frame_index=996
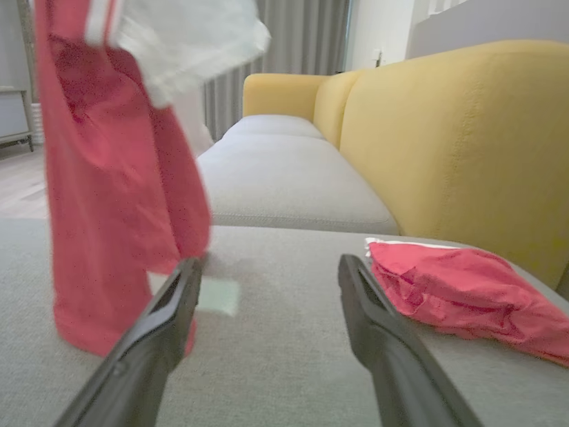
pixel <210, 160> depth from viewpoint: 0.994m.
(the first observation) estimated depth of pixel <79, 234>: 0.220m.
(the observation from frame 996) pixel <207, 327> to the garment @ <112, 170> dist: 0.148m.
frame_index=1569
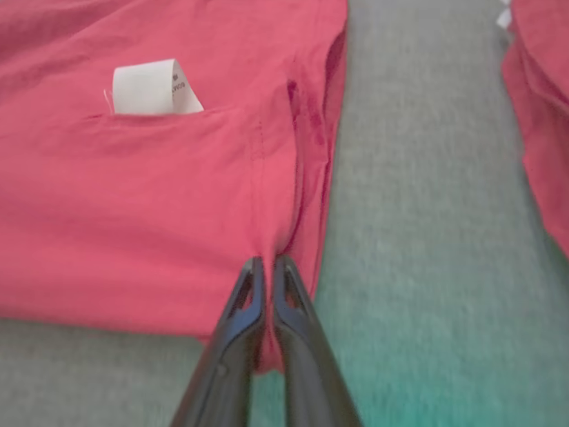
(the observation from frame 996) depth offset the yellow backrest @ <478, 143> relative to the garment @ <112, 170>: 0.395m.
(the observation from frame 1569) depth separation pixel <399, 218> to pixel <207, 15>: 0.075m.
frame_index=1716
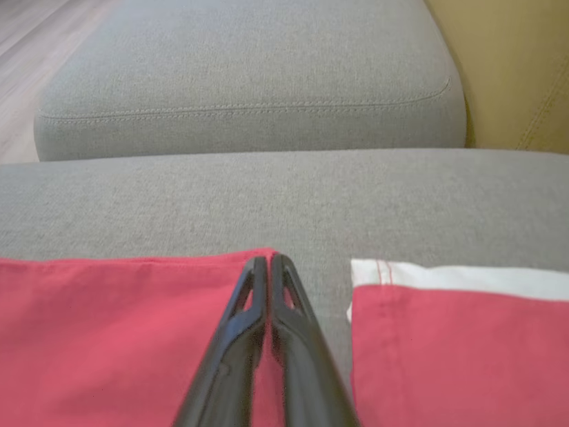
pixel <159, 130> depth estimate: 0.391m.
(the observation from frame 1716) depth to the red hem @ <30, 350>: 0.125m.
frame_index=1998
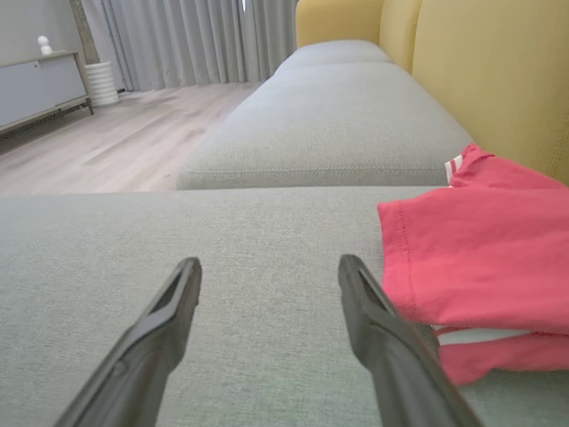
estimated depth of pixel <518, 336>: 0.164m.
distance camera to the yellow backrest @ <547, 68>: 0.471m.
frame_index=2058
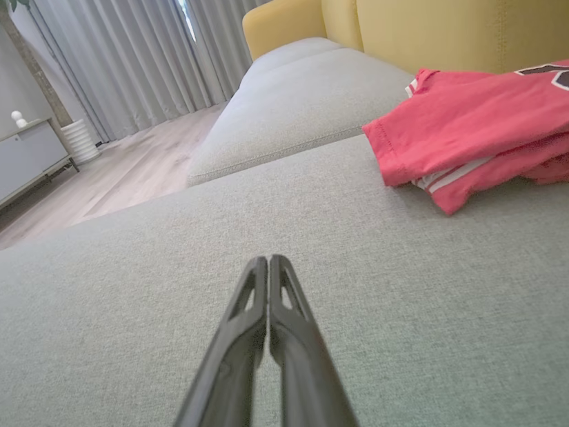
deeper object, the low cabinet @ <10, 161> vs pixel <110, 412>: The low cabinet @ <10, 161>.
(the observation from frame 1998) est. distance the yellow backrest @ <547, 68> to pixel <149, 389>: 0.598m.
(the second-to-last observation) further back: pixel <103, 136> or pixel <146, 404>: Pixel <103, 136>.
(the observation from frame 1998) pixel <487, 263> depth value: 0.202m.
